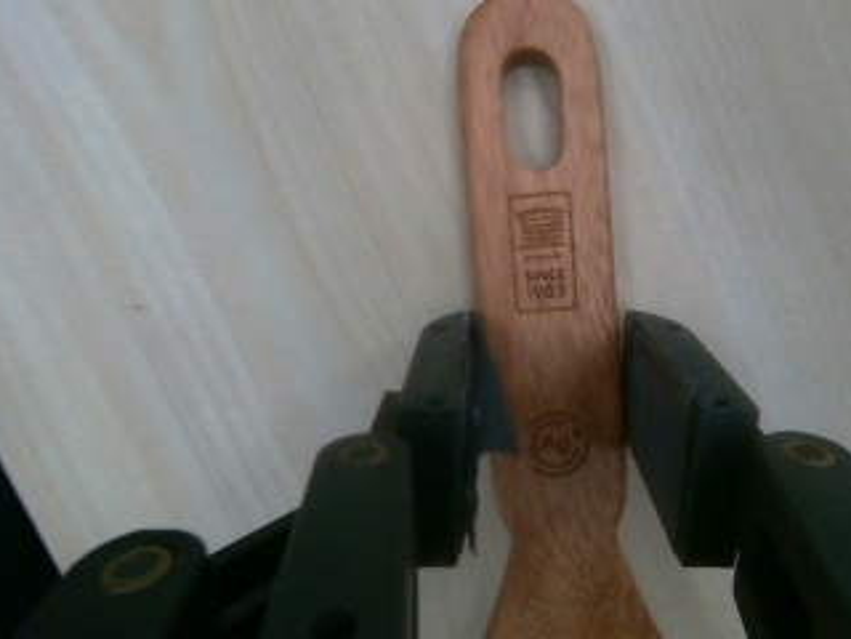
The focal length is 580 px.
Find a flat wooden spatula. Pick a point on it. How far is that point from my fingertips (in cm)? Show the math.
Where the fingertips would meet: at (542, 353), depth ≈ 11.2 cm
Flat wooden spatula: at (546, 307), depth ≈ 10.4 cm
Ahead = object depth - fingertip depth = 10.4 - 11.2 = -0.8 cm
Right of the fingertips ≈ 0.0 cm
Down from the fingertips ≈ -0.9 cm
Distance = √(ahead² + right² + down²) = √((-0.8)² + 0.0² + (-0.9)²) = 1.2 cm
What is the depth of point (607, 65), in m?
0.11
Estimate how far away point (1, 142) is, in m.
0.11
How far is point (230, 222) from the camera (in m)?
0.11
